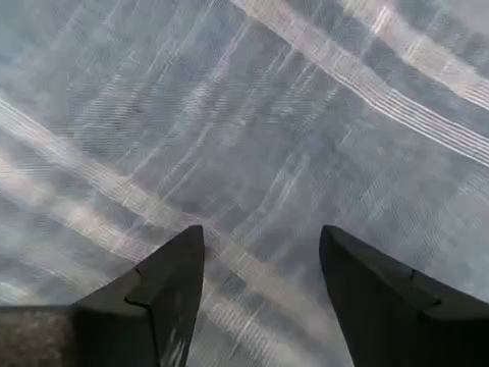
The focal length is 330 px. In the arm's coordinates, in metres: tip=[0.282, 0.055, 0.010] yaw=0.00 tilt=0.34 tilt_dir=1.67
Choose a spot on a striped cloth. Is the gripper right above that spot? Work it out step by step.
Striped cloth: at (119, 120)
Where the gripper would land: (261, 234)
Gap right in the image ≈ -0.051 m
Gap up in the image ≈ 0.041 m
Image right, in the arm's axes = (cos(yaw), sin(yaw)) = (cos(0.00), sin(0.00)) = (1.000, 0.000)
Image up, in the arm's axes = (-sin(yaw), cos(yaw)) = (0.000, 1.000)
Move = gap right * image right + gap up * image up = -0.051 * (1.000, 0.000) + 0.041 * (0.000, 1.000) = (-0.051, 0.041) m
New position = tip + move = (0.282, 0.055) + (-0.051, 0.041) = (0.231, 0.096) m
Length of the move = sqrt((-0.051)^2 + 0.041^2) = 0.065 m
Lined up (within 0.02 m)? 0.065 >= 0.02, so no
